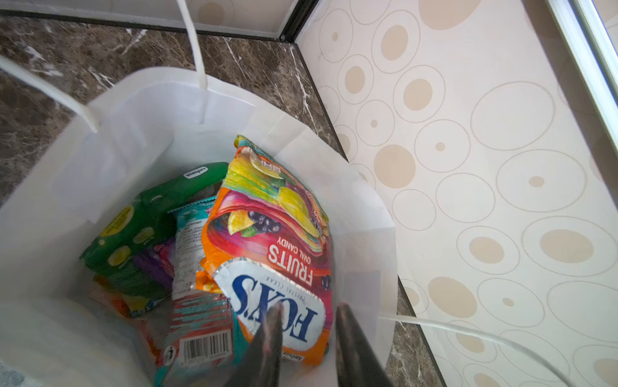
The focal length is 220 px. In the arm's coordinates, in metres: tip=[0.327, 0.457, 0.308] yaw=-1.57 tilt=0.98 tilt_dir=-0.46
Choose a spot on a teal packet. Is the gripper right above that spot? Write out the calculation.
Teal packet: at (197, 302)
Spot straight below the gripper: (262, 306)
Error right in the image ≈ -0.026 m
Error up in the image ≈ 0.000 m
Image right, in the arm's axes = (cos(yaw), sin(yaw)) = (cos(-1.57), sin(-1.57)) = (0.001, -1.000)
Image up, in the arm's axes = (-sin(yaw), cos(yaw)) = (1.000, 0.001)
Move = error right * image right + error up * image up = -0.026 * (0.001, -1.000) + 0.000 * (1.000, 0.001) = (0.000, 0.026) m
Target = tip + move = (0.327, 0.457) + (0.000, 0.026) = (0.327, 0.483) m
Length of the move = sqrt(0.000^2 + 0.026^2) = 0.026 m
Lined up (within 0.02 m)? 0.026 >= 0.02, so no
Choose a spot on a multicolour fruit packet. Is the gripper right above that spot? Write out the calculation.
Multicolour fruit packet: at (267, 234)
Spot straight below the gripper: (262, 306)
Error right in the image ≈ 0.001 m
Error up in the image ≈ 0.041 m
Image right, in the arm's axes = (cos(yaw), sin(yaw)) = (cos(-1.57), sin(-1.57)) = (0.001, -1.000)
Image up, in the arm's axes = (-sin(yaw), cos(yaw)) = (1.000, 0.001)
Move = error right * image right + error up * image up = 0.001 * (0.001, -1.000) + 0.041 * (1.000, 0.001) = (0.041, -0.001) m
Target = tip + move = (0.327, 0.457) + (0.041, -0.001) = (0.368, 0.456) m
Length of the move = sqrt(0.041^2 + (-0.001)^2) = 0.041 m
Lined up (within 0.02 m)? 0.041 >= 0.02, so no
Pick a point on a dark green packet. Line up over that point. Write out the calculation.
Dark green packet: at (134, 231)
Spot straight below the gripper: (262, 306)
Error right in the image ≈ -0.079 m
Error up in the image ≈ 0.050 m
Image right, in the arm's axes = (cos(yaw), sin(yaw)) = (cos(-1.57), sin(-1.57)) = (0.001, -1.000)
Image up, in the arm's axes = (-sin(yaw), cos(yaw)) = (1.000, 0.001)
Move = error right * image right + error up * image up = -0.079 * (0.001, -1.000) + 0.050 * (1.000, 0.001) = (0.050, 0.079) m
Target = tip + move = (0.327, 0.457) + (0.050, 0.079) = (0.377, 0.536) m
Length of the move = sqrt(0.050^2 + 0.079^2) = 0.093 m
Lined up before the move (within 0.02 m)? 0.093 >= 0.02, so no
